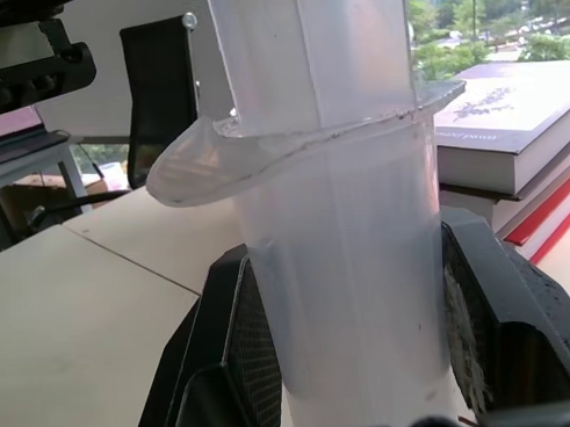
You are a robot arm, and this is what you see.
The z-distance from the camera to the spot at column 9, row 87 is 110 mm.
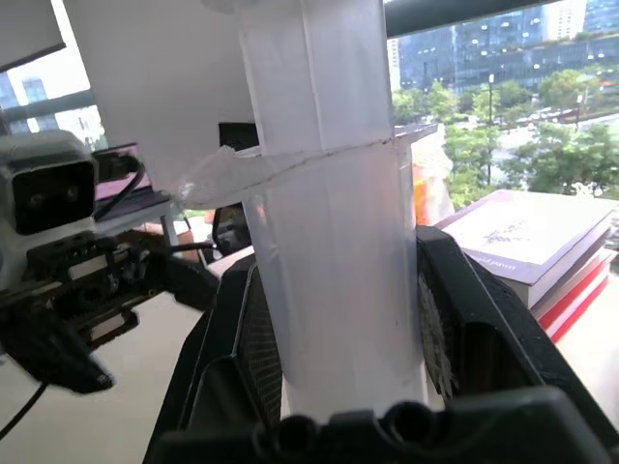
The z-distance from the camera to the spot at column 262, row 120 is 72 mm.
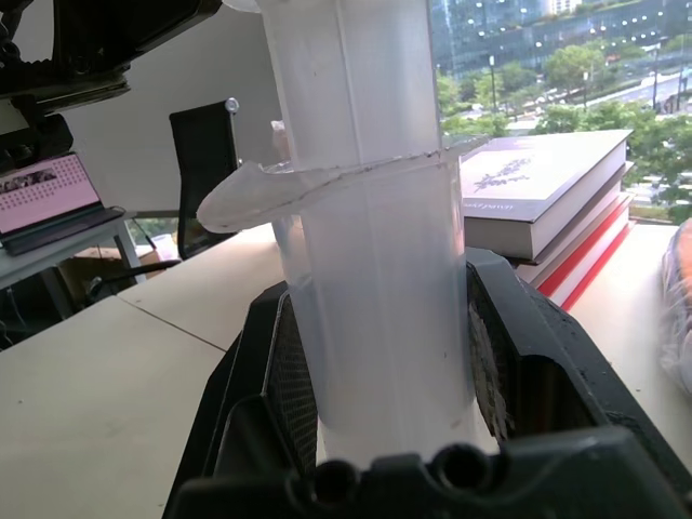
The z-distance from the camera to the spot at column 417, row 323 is 76 mm.
